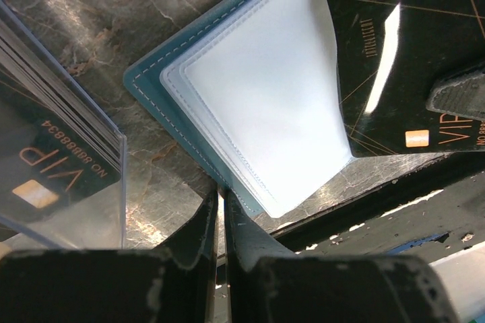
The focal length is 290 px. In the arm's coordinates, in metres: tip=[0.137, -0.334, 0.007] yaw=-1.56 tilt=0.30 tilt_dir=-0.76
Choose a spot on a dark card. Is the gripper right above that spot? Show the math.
Dark card: at (407, 40)
Going straight down, the gripper lands at: (220, 196)
Error right in the picture ≈ 0.061 m
Error up in the picture ≈ 0.078 m
Picture right, in the arm's axes = (cos(yaw), sin(yaw)) = (cos(-1.56), sin(-1.56)) = (0.011, -1.000)
Picture up, in the arm's axes = (-sin(yaw), cos(yaw)) = (1.000, 0.011)
Move = error right × picture right + error up × picture up = 0.061 × (0.011, -1.000) + 0.078 × (1.000, 0.011) = (0.079, -0.060) m
Goal = tip + move = (0.137, -0.334) + (0.079, -0.060) = (0.216, -0.394) m
Length of the move = √(0.079² + (-0.060)²) = 0.099 m
Lined up (within 0.02 m)? 0.099 ≥ 0.02, so no
